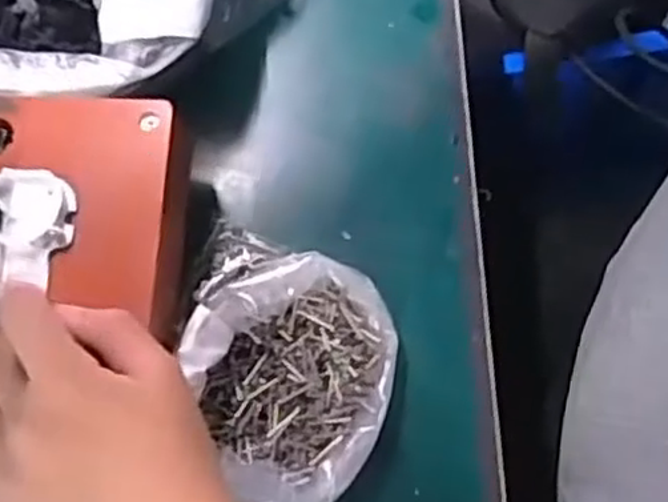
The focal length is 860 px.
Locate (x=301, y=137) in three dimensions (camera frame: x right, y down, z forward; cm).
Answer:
(-1.7, -6.0, 46.2)

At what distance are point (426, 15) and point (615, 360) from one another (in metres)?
0.207

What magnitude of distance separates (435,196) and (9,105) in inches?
8.04

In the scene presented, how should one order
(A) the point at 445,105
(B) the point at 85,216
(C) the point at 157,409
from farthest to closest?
1. (A) the point at 445,105
2. (B) the point at 85,216
3. (C) the point at 157,409

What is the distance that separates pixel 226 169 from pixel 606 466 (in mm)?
242

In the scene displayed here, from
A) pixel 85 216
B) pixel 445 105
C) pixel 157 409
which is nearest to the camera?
pixel 157 409

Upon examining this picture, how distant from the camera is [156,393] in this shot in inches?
12.76

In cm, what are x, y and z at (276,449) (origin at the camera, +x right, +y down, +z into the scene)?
(-2.6, 8.9, 39.0)

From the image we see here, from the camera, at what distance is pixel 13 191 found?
369mm

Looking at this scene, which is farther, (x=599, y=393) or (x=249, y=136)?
(x=249, y=136)

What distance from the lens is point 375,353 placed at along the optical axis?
15.62 inches

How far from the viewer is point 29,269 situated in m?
0.360

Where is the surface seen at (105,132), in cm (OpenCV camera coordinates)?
(-9.8, -5.1, 37.6)

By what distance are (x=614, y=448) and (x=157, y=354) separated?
0.216 meters

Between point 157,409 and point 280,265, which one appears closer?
point 157,409

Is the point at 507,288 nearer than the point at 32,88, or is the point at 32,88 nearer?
the point at 32,88

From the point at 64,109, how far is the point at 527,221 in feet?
1.293

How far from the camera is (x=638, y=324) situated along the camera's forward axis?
36.1 centimetres

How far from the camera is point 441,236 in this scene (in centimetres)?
43.1

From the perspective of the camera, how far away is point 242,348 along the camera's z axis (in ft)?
1.322

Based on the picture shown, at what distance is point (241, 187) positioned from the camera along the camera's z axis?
1.497 ft

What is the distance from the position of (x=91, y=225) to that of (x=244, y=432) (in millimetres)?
114

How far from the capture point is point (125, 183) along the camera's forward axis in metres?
0.376
